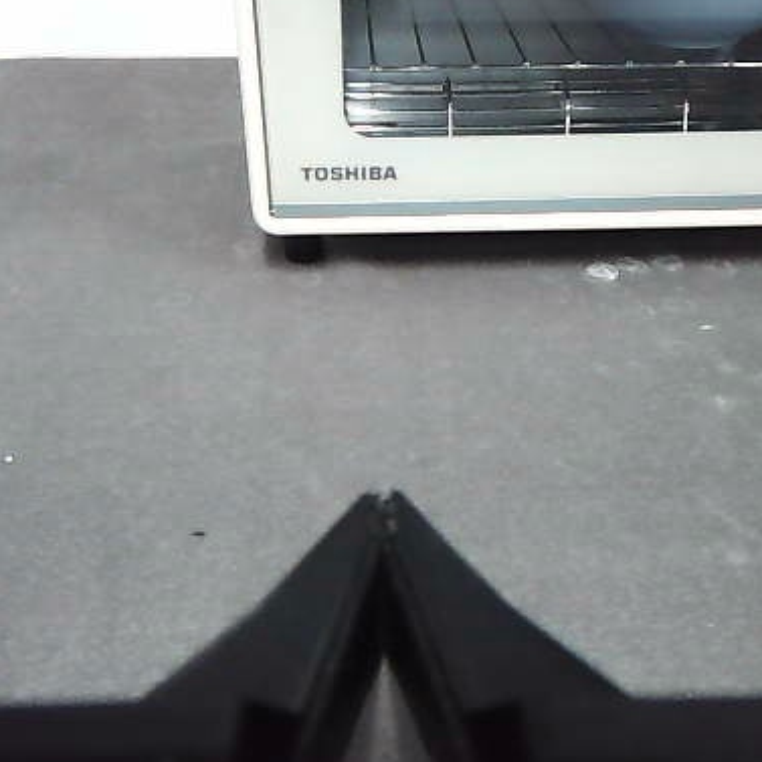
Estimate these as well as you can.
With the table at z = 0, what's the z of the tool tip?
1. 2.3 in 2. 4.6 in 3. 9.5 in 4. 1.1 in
2
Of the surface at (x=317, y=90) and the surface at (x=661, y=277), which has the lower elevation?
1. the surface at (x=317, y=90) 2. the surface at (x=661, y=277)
2
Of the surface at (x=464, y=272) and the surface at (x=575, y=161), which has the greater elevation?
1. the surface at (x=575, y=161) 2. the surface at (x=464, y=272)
1
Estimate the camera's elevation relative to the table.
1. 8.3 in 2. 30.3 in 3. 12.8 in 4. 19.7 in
1
